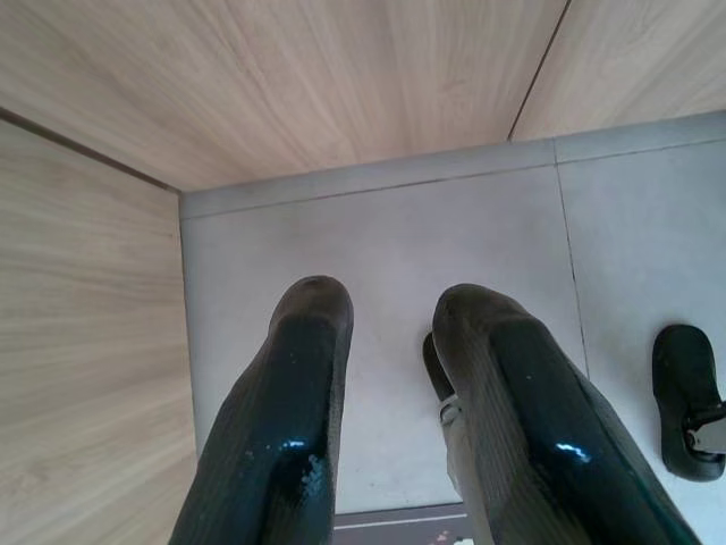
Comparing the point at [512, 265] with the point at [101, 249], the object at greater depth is the point at [512, 265].
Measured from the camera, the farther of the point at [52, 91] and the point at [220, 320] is the point at [220, 320].
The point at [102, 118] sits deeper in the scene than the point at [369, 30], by 8.8 centimetres.
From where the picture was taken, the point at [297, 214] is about 69.2 centimetres away.
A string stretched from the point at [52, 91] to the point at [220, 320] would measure 40.1 centimetres.
